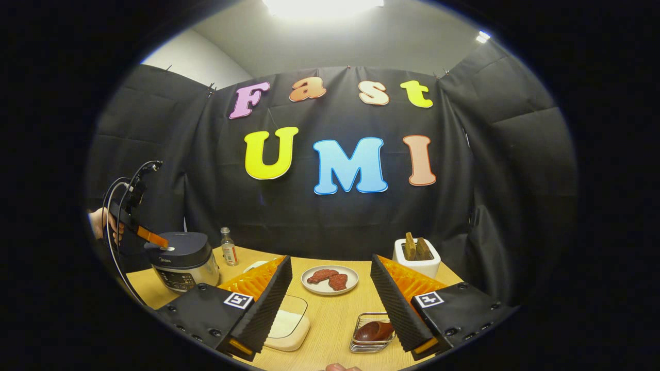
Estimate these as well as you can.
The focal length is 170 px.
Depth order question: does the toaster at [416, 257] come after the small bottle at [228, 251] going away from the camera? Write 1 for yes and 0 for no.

0

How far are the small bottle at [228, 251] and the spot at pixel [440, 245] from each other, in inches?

The distance from the small bottle at [228, 251] to the spot at pixel [440, 245] is 42.3 in.

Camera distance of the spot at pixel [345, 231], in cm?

Seen from the camera, the spot at pixel [345, 231] lies at a depth of 77.0 cm.

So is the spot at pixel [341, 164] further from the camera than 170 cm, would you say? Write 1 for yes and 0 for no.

0

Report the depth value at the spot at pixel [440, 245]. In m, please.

The depth of the spot at pixel [440, 245] is 0.745 m.

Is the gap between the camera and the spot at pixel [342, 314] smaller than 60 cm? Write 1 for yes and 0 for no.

1

